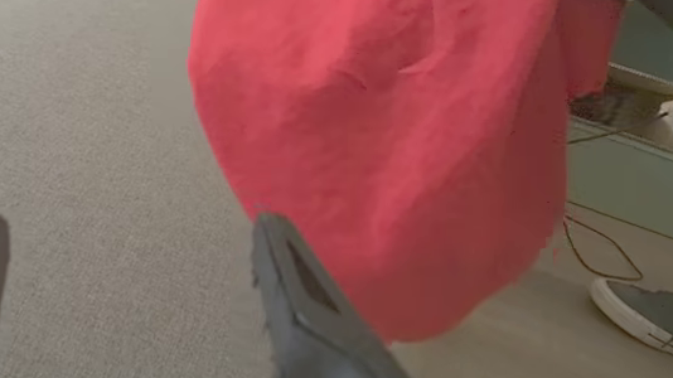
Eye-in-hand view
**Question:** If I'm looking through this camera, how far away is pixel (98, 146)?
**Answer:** Around 16.4 inches.

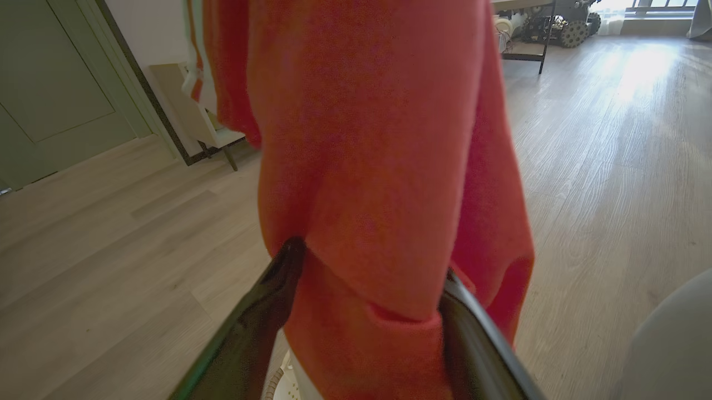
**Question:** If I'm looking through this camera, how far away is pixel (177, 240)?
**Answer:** Around 39.5 inches.

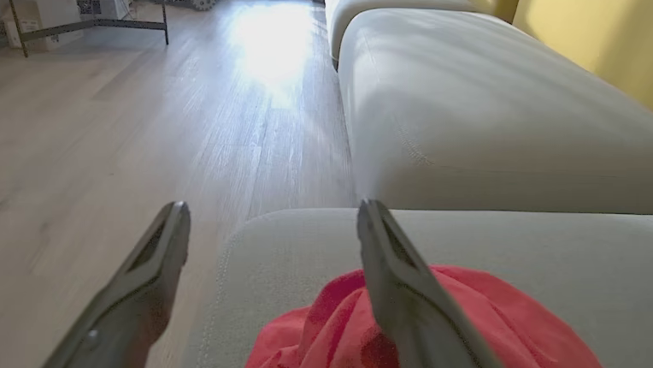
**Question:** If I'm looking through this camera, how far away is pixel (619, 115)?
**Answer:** Around 32.4 inches.

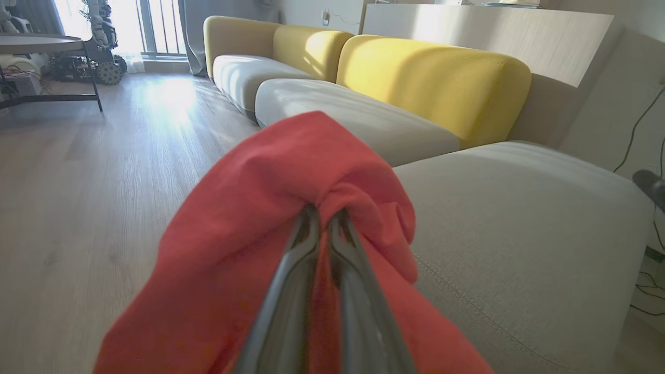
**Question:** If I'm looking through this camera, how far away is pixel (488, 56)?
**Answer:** Around 41.3 inches.

